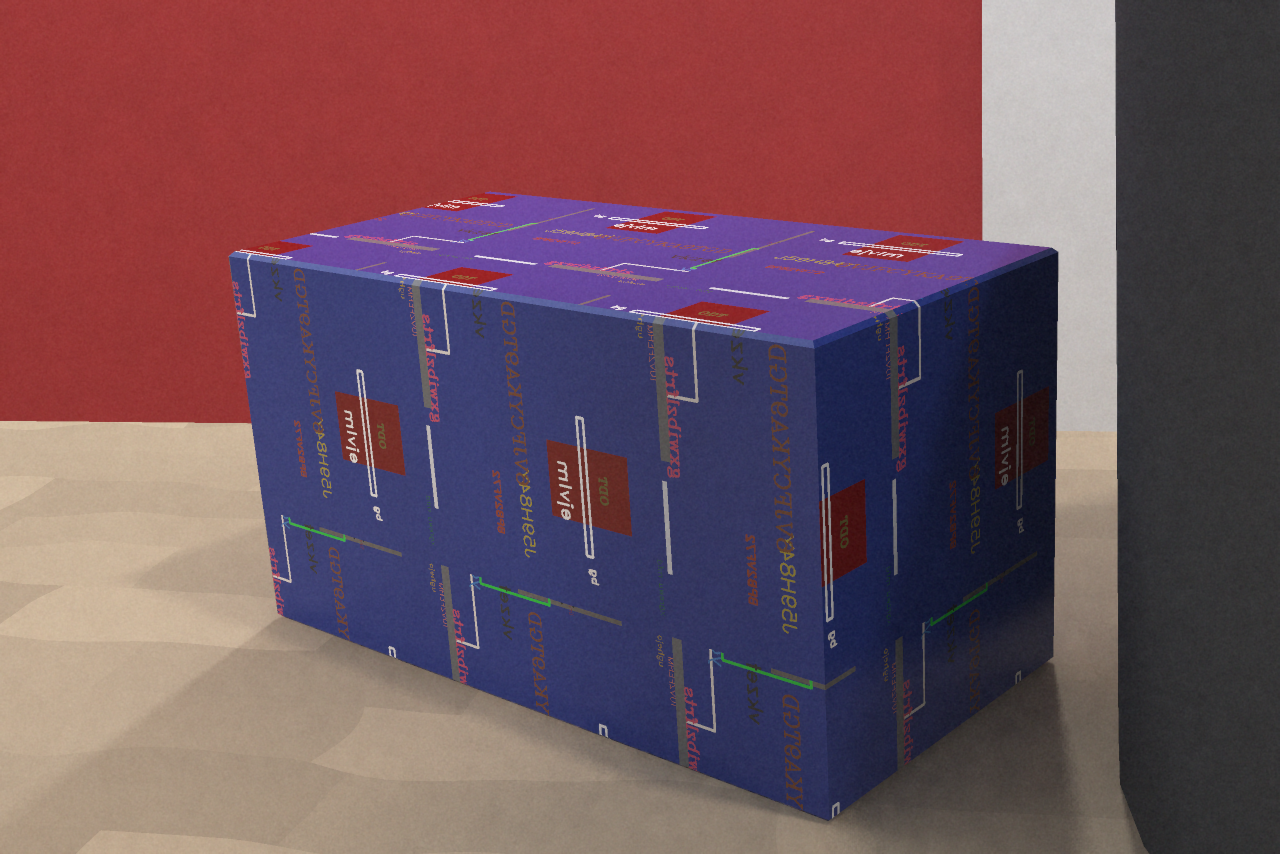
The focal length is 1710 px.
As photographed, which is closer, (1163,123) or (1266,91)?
(1266,91)

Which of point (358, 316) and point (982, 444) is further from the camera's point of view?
point (358, 316)

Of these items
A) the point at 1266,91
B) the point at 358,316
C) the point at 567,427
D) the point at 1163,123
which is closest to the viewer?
the point at 1266,91

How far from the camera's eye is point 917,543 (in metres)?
0.25

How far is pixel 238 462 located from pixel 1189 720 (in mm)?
269

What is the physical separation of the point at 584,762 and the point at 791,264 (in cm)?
8.4

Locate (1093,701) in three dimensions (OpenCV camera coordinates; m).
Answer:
(0.073, 0.044, 0.275)

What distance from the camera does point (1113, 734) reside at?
0.867 feet

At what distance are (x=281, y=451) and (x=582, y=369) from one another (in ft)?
0.27

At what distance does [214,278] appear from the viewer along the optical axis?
108.30 inches

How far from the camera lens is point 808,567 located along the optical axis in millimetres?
234

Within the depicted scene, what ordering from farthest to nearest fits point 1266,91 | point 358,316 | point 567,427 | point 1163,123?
point 358,316
point 567,427
point 1163,123
point 1266,91

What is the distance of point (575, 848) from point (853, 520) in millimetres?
61

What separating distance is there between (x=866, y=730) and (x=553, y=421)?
0.07m

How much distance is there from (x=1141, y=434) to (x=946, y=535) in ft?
0.15

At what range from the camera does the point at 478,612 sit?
286 millimetres

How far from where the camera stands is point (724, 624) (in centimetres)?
24.7

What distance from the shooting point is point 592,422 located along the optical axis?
0.26 m

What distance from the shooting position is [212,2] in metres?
2.61

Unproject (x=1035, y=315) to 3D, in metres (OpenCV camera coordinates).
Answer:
(0.062, -0.017, 0.266)

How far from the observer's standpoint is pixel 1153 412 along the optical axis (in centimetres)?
21.2

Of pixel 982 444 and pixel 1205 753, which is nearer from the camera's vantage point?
pixel 1205 753

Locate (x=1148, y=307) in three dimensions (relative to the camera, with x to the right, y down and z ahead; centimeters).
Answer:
(6.2, -1.5, 21.0)
